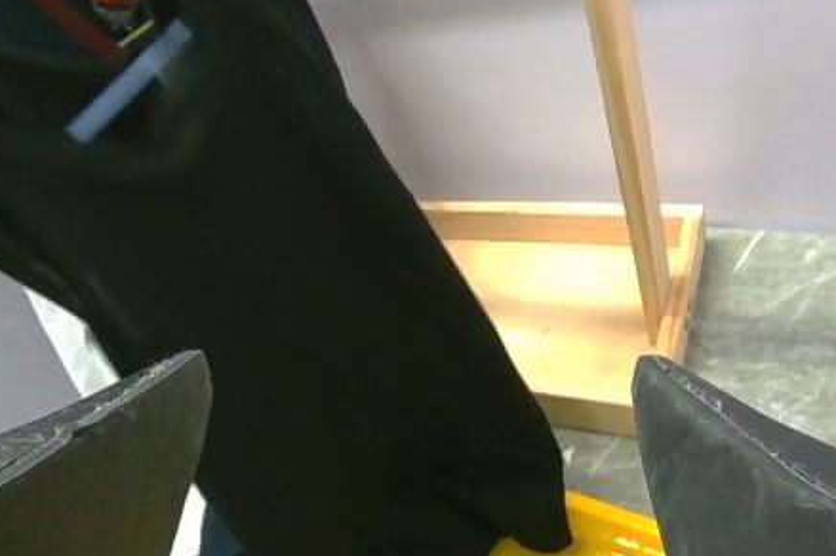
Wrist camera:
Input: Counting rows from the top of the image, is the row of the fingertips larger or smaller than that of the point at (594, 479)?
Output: smaller
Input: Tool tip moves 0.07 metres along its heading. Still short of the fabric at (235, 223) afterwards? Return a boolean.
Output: true
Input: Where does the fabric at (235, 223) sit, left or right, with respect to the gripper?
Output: left
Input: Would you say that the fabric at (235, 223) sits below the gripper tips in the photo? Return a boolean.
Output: false
